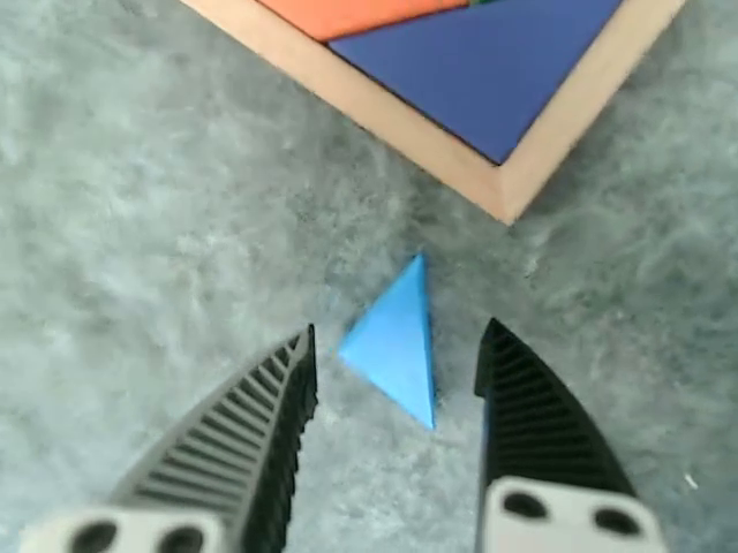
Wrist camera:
<question>Looking at this photo, would you say the spot at (664,205) is nearer to the camera than the spot at (89,126)?
A: No
B: Yes</question>
<answer>B</answer>
<question>depth of the spot at (676,385)
A: 1.9 cm
B: 3.6 cm
C: 13.7 cm
D: 7.1 cm</question>
<answer>C</answer>
<question>How far apart are the spot at (336,180) and the spot at (73,233) in real space, point to point?
A: 8.2 cm
B: 11.7 cm</question>
<answer>A</answer>
